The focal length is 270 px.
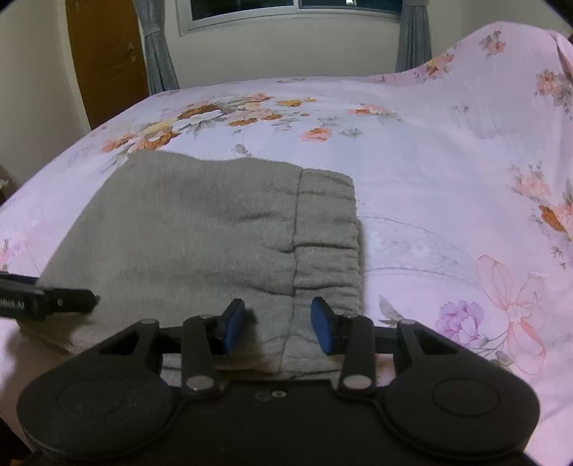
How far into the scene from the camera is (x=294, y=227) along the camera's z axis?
6.58 inches

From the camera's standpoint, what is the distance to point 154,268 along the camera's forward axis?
170 millimetres

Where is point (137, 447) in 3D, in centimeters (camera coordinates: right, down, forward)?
(-2.7, 3.8, 3.3)

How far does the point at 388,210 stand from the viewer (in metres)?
0.27

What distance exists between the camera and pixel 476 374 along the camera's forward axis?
1.99 inches

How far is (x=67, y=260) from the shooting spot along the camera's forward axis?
18.5 centimetres

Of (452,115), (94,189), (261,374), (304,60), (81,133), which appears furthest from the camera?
(81,133)

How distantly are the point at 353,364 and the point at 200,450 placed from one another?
0.04 meters

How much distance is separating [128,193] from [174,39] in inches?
80.93

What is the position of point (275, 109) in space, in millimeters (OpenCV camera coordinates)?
(-16, -320, 580)

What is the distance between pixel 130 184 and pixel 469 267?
0.33m

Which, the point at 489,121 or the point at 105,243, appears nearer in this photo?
the point at 105,243

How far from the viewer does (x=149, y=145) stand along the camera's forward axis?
49.8cm

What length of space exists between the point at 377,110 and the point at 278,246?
1.711ft

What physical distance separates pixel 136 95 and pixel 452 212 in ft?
7.76

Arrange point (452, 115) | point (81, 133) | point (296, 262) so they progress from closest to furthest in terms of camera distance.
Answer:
point (296, 262) < point (452, 115) < point (81, 133)

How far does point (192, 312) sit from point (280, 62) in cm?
192.6

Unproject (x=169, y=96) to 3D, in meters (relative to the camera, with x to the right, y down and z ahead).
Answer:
(-0.516, -0.680, 1.016)

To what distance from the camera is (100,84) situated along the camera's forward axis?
5.412 ft

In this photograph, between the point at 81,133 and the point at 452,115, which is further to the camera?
the point at 81,133

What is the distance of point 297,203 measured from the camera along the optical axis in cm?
17.8

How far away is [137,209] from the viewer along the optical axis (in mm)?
207

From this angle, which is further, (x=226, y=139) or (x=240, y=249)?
(x=226, y=139)
